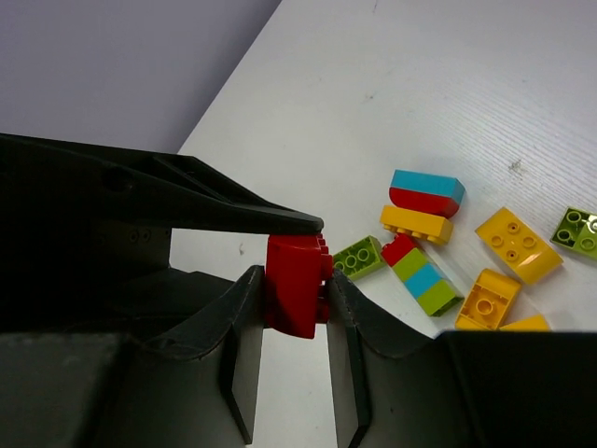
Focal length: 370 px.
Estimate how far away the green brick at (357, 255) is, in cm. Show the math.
Real size: about 3.5 cm
Edges: (352, 245), (366, 273)
Apparent size = sqrt((366 - 352)^2 + (273 - 245)^2) = 31 px
Distance from the camera = focal length * real size / apparent size = 370 * 3.5 / 31 = 41.8 cm
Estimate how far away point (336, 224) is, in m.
0.443
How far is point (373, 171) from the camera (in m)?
0.428
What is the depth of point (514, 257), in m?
0.288
